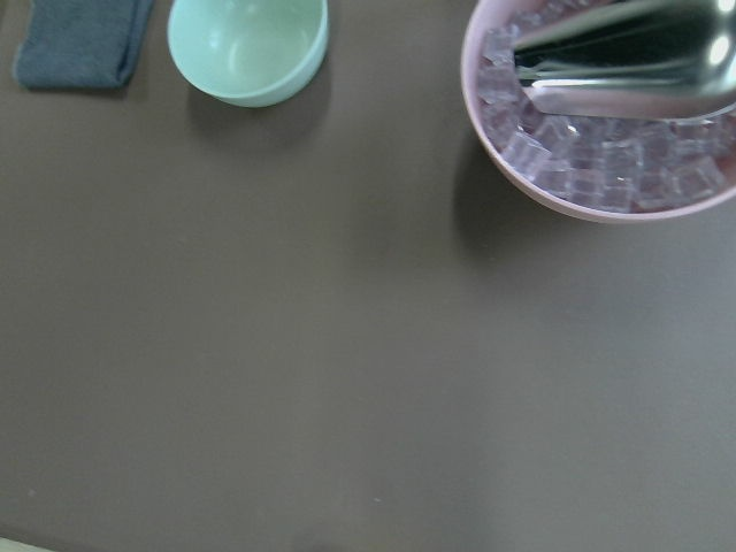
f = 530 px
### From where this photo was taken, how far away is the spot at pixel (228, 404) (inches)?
17.5 inches

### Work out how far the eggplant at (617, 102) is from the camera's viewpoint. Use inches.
Not found

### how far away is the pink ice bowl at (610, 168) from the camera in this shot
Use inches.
14.1 inches

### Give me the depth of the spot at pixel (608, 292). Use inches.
15.6 inches

